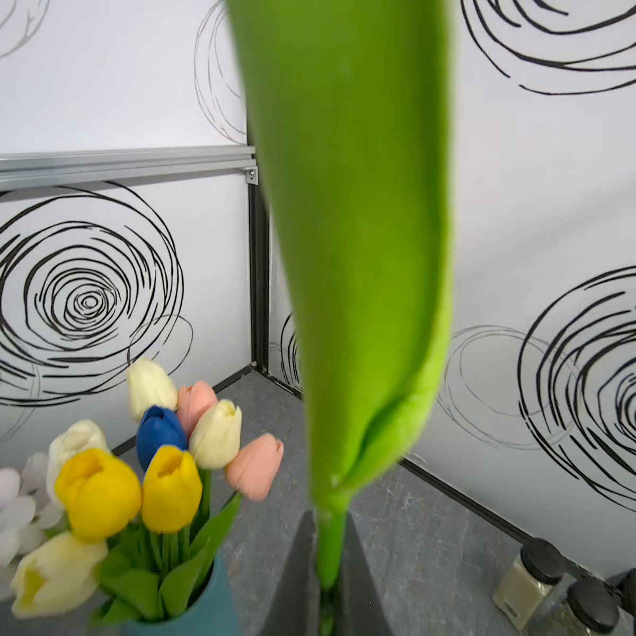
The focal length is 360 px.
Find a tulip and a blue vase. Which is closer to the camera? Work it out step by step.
Tulip: at (99, 484), depth ~ 17.1 cm
Blue vase: at (209, 606), depth ~ 25.2 cm
Compare the depths: 17.1 < 25.2
Closer: tulip
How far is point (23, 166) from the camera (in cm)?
38.0
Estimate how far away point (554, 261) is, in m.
0.430
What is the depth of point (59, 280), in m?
0.477
